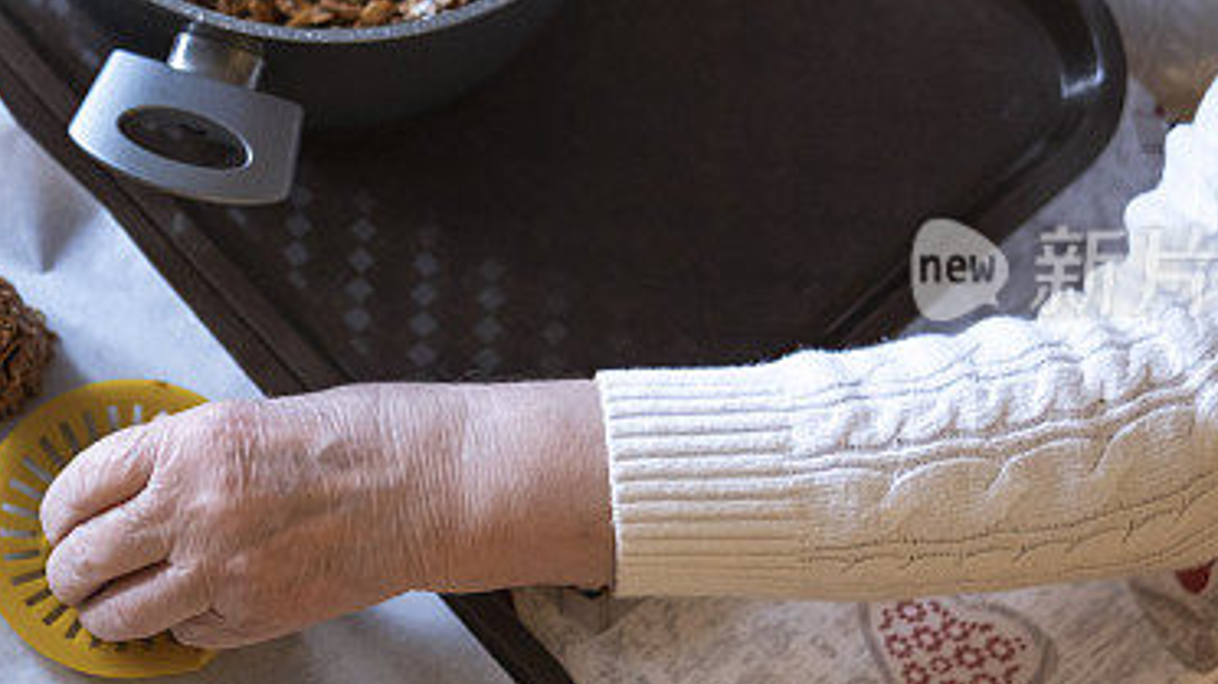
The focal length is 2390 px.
- Can you tell how far the black baking tray is from the camera?
Options: 38 centimetres | 80 centimetres
- 80 centimetres
- Need depth of the yellow citrus press from the camera.
Options: 44 centimetres | 74 centimetres | 125 centimetres
- 74 centimetres
- Checking: how far is pixel (243, 270) from my camera right now?
Options: 77 centimetres | 109 centimetres | 155 centimetres | 54 centimetres
- 77 centimetres
- What distance is there between the yellow citrus press at (27, 538) and the black baking tray at (623, 116)?
Options: 24 centimetres | 11 centimetres
- 24 centimetres
